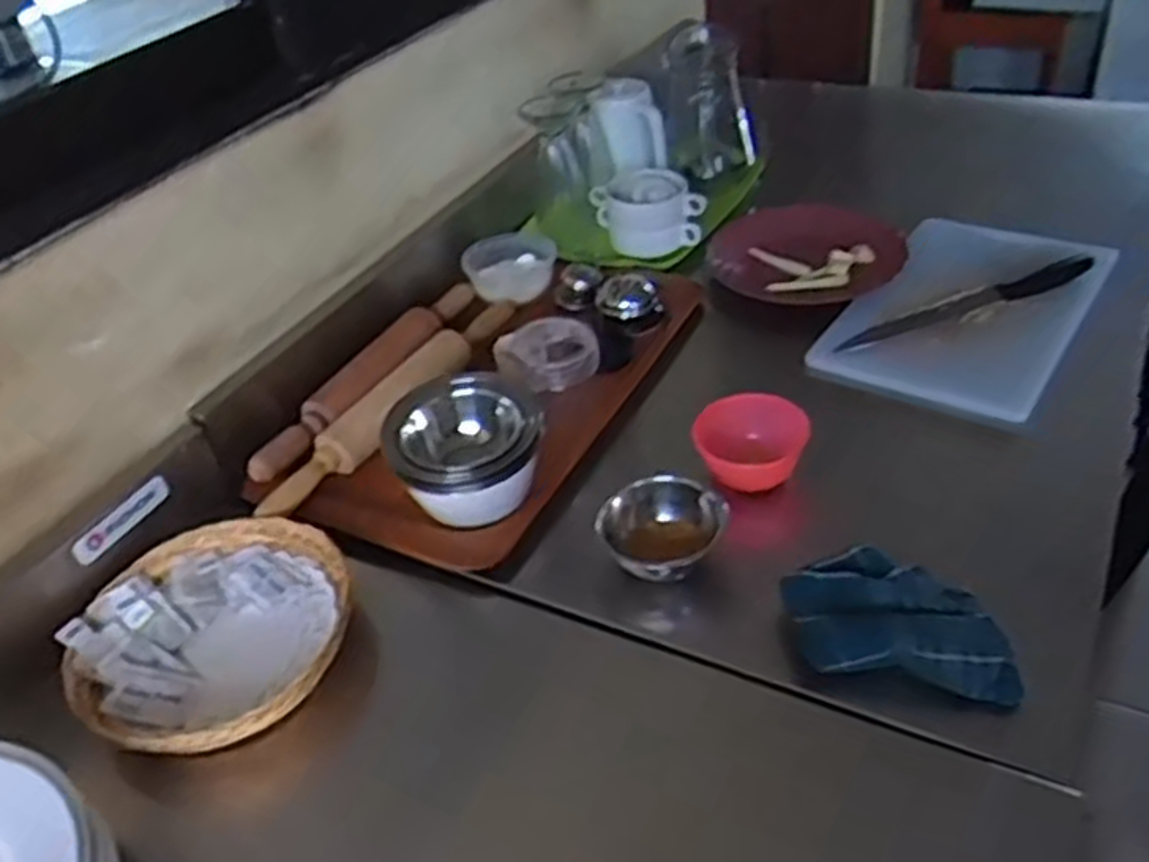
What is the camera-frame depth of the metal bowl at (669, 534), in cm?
82.5
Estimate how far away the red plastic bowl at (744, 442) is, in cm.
90.6
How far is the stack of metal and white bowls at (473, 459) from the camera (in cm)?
89.6
